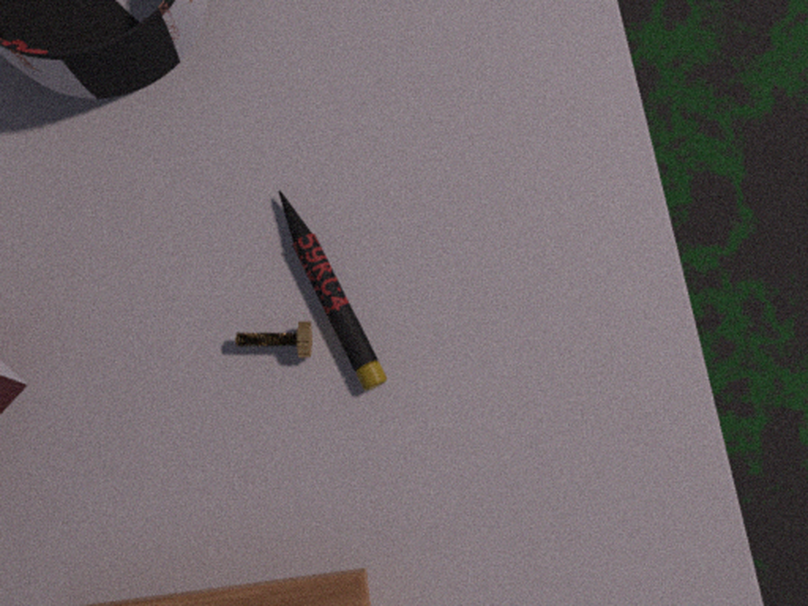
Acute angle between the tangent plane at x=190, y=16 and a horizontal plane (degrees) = 85°
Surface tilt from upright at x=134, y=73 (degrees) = 6°
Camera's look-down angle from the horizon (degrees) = 78°
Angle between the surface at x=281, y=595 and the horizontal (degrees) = 1°
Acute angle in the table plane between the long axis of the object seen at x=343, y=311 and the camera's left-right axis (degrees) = 63°
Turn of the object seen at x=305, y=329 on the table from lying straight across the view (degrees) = 0°
